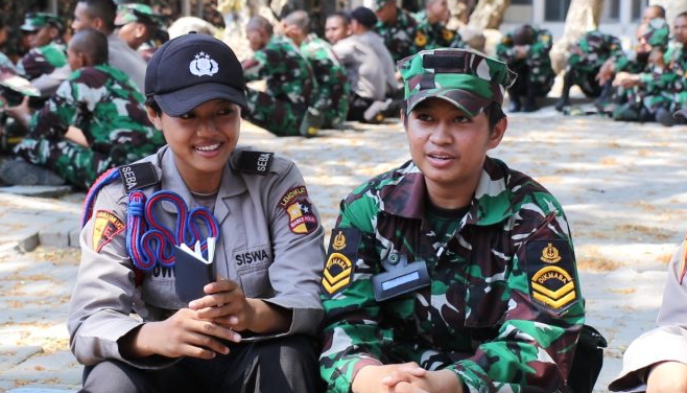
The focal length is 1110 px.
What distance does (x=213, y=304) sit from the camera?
2520 millimetres

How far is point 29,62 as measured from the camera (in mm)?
8636

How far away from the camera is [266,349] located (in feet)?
8.93

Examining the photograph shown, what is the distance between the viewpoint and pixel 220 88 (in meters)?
2.82

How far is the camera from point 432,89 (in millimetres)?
2675

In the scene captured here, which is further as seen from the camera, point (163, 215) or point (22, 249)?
point (22, 249)

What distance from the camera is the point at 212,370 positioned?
2832mm

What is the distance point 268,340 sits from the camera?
2.75 meters

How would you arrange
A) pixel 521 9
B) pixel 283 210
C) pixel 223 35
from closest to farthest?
pixel 283 210
pixel 223 35
pixel 521 9

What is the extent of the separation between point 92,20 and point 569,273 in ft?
20.1

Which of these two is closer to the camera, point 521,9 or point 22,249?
point 22,249

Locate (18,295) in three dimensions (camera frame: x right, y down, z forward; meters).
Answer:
(-1.54, 0.47, 5.24)

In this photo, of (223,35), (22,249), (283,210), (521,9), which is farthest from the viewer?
(521,9)

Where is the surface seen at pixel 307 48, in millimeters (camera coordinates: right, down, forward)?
(-384, -1576, 11862)

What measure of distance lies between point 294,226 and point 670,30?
43.0 feet

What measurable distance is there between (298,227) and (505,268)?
0.58 meters

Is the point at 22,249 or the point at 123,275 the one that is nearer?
the point at 123,275

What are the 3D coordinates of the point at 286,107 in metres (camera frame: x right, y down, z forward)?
(-0.56, -0.88, 10.97)

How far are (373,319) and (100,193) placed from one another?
790 millimetres

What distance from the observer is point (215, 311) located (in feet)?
8.33

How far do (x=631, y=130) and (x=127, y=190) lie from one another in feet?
32.6

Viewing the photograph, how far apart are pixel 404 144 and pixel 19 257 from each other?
539 cm

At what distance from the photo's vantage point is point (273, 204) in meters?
3.00
